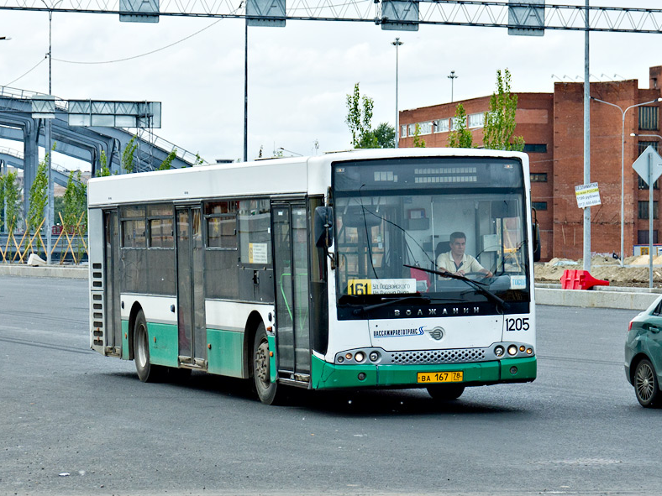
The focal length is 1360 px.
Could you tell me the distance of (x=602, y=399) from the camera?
15596 millimetres

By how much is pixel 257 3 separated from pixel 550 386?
2126 centimetres

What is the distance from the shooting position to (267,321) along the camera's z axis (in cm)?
1515

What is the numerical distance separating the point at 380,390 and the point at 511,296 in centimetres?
373

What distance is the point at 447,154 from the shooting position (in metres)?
14.6

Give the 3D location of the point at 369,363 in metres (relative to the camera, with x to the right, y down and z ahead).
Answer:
(0.39, 1.19, 13.98)

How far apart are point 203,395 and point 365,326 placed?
3.56 metres

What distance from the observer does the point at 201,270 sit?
16.9 metres

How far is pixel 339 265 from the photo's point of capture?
46.1ft

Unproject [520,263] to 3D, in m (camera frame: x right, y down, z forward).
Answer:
(2.04, 0.17, 14.63)

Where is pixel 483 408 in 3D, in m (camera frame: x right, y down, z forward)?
(1.70, 1.79, 15.19)

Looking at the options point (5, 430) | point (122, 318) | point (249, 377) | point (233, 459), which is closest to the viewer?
point (233, 459)

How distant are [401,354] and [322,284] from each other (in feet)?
3.59

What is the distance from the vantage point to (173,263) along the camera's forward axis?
694 inches

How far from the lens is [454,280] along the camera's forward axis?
46.9 ft

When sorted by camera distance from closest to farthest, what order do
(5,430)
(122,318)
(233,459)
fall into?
(233,459) < (5,430) < (122,318)

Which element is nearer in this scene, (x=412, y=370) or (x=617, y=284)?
(x=412, y=370)

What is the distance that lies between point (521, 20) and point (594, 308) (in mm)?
8267

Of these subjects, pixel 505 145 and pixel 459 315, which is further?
pixel 505 145

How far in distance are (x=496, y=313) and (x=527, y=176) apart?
163 centimetres

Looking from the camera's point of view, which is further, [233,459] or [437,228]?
[437,228]

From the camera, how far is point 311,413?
1470 centimetres

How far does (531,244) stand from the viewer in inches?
576
